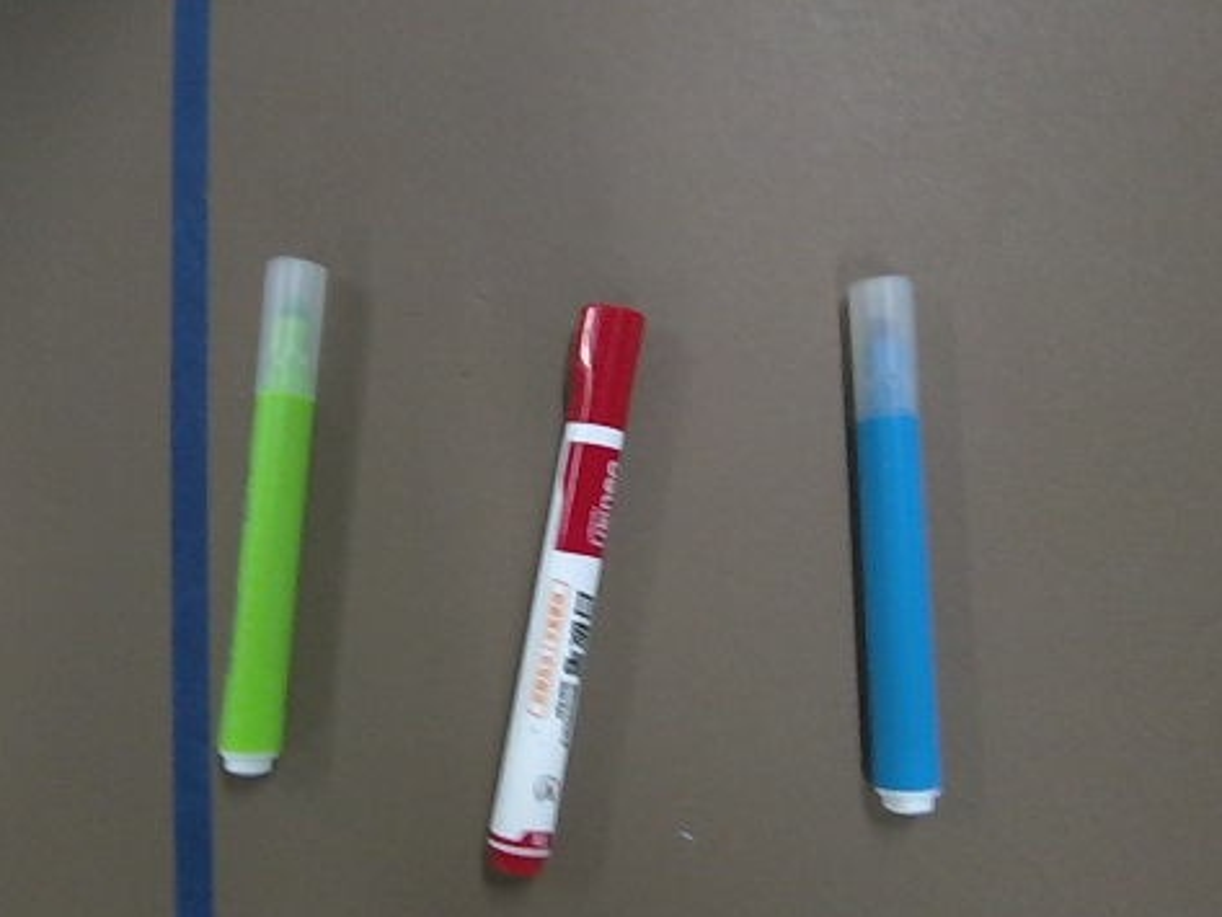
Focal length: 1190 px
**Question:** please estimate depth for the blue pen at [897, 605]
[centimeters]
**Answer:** roughly 29.3cm

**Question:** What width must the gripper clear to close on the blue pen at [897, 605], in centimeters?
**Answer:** roughly 1.6cm

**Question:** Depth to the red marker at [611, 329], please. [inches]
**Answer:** roughly 11.9in

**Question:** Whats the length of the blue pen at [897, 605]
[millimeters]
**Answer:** roughly 133mm

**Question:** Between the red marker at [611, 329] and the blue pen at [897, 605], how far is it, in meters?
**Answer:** roughly 0.099m

